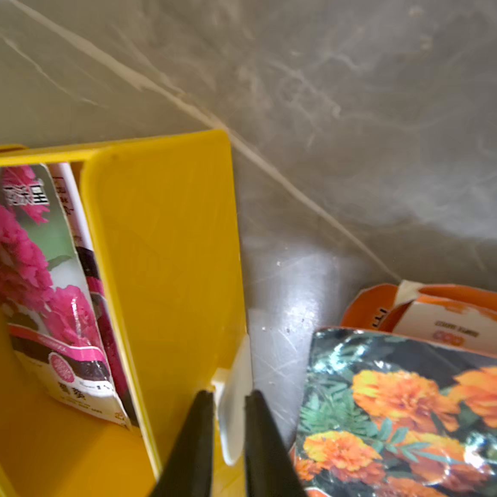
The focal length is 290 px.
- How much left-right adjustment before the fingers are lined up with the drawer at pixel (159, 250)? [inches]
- Lining my fingers up with the drawer at pixel (159, 250) takes a sideways move of 0.6 inches to the left.
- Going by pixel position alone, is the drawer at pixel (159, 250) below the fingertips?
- No.
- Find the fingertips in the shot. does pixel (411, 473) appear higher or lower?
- In the shot, pixel (411, 473) appears lower than the fingertips.
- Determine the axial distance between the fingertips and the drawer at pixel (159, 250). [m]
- The forward offset of the drawer at pixel (159, 250) from the gripper's fingertips along the approach axis is 0.005 meters.
